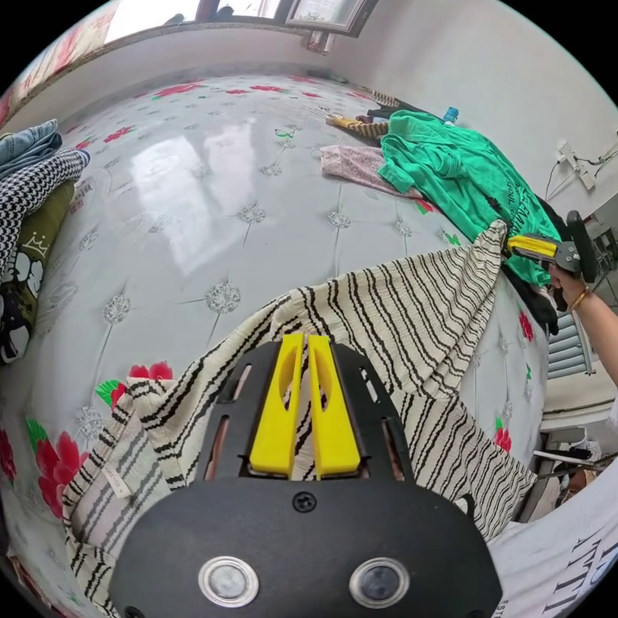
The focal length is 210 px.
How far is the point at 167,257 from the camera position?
0.726ft

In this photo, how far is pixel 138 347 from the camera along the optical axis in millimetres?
173

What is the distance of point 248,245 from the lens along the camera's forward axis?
9.91 inches

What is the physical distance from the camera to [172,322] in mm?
193

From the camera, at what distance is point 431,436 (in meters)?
0.191

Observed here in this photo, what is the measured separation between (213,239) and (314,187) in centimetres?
19.4

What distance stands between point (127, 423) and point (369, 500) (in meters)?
0.217

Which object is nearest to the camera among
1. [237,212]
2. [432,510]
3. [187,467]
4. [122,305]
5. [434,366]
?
[432,510]

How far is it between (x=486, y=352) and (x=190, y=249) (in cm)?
47.0

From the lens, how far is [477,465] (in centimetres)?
19.2

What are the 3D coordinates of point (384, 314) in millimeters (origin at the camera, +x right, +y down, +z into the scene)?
(91, 5, 252)

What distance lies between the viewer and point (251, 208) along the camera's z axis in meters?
0.281

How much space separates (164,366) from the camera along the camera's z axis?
0.568ft

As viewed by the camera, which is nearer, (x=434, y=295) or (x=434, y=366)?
(x=434, y=366)

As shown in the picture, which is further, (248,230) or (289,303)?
(248,230)

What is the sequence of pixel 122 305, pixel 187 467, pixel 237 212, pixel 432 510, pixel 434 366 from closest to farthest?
pixel 432 510 → pixel 187 467 → pixel 122 305 → pixel 434 366 → pixel 237 212

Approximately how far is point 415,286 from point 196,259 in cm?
29.0

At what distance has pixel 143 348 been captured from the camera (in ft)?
0.571

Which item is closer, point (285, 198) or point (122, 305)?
point (122, 305)

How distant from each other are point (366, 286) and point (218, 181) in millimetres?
280

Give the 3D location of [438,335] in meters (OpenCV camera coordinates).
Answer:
(0.176, 0.032, 0.259)

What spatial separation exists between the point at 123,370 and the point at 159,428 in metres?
0.071

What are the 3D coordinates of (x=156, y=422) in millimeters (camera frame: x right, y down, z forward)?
(-136, 95, 143)
